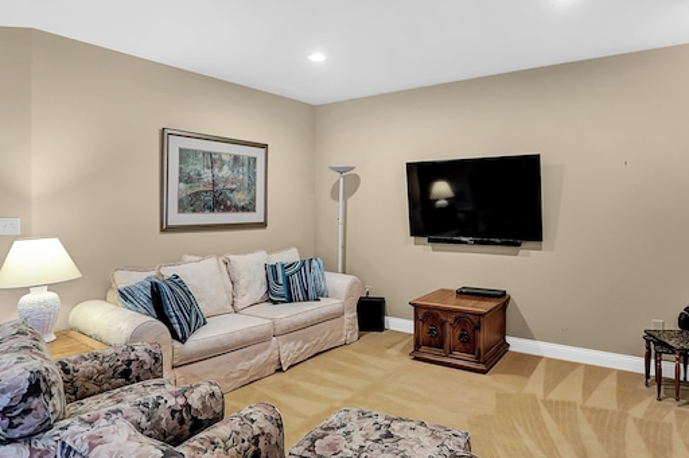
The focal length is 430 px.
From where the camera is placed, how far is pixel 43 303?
293 cm

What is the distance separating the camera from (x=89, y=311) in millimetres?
3250

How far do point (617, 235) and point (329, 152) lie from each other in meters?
3.28

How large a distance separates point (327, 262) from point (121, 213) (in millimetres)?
2452

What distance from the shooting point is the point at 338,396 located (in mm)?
3277

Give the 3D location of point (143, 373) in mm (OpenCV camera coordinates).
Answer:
(-1078, 776, 2449)

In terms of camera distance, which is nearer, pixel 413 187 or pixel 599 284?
pixel 599 284

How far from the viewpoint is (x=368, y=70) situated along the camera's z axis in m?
4.03

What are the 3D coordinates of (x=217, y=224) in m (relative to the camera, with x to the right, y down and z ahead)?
(-1.27, -0.05, 4.43)

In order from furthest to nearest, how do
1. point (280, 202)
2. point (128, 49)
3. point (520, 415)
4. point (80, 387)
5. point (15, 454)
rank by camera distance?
point (280, 202) > point (128, 49) > point (520, 415) > point (80, 387) > point (15, 454)

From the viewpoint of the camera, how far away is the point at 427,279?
466 cm

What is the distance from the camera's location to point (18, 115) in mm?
3164

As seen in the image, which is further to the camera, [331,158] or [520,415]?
[331,158]

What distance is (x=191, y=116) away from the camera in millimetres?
4178

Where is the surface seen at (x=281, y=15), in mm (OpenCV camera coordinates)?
(-418, -1443, 2869)

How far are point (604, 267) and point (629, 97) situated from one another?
4.77ft

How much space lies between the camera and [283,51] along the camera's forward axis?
3.56 m

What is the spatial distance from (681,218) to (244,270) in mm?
3804

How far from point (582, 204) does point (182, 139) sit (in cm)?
370

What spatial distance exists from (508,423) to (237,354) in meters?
2.03

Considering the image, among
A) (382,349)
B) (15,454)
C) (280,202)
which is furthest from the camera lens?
(280,202)

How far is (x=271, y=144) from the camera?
493 centimetres

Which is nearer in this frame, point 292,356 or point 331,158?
point 292,356
